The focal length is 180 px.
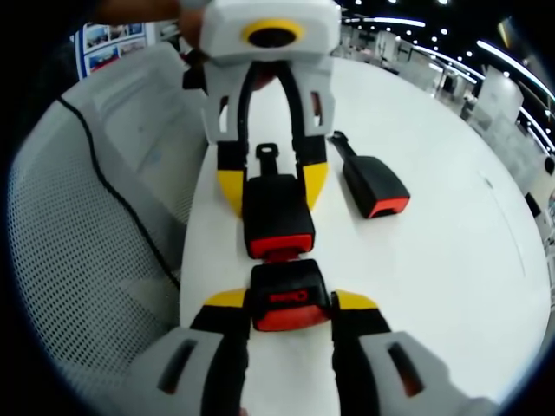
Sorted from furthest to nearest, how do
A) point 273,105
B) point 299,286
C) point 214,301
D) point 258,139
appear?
point 273,105 > point 258,139 > point 299,286 > point 214,301

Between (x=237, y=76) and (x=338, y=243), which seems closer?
(x=237, y=76)

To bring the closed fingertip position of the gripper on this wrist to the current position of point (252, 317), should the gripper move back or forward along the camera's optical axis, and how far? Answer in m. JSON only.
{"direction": "back", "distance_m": 0.026}

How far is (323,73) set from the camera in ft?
0.336

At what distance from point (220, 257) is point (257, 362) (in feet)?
0.294

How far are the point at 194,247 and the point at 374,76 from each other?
1.054 meters

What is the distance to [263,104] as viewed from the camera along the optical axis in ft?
1.055

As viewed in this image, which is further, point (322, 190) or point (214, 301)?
point (322, 190)

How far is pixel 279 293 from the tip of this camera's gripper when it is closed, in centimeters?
2.4

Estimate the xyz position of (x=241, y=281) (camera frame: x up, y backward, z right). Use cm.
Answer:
(-5.3, -13.3, -3.2)

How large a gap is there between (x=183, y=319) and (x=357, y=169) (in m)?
0.206

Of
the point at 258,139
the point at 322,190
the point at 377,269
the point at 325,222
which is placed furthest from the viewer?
the point at 258,139

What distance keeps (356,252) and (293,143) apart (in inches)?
4.15

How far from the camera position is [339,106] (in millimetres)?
331

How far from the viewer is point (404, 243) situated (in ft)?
0.498

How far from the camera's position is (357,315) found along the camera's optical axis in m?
0.074

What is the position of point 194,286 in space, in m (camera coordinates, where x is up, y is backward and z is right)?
(-0.059, -0.127, -0.072)

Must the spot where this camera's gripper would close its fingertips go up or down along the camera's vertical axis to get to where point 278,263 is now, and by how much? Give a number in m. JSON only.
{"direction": "up", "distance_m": 0.027}

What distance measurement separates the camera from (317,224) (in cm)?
16.3

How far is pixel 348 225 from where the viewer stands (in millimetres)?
163

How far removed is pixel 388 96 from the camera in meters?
0.452

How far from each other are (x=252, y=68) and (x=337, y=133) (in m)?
0.176

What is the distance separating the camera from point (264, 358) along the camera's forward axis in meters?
0.099

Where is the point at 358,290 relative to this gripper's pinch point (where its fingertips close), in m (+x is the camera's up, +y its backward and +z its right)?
(0.000, -0.003, 0.056)

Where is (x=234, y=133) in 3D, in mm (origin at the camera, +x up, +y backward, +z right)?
(58, -120, -35)

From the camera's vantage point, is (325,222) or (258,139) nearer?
(325,222)

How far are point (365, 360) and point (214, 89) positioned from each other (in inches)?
6.58
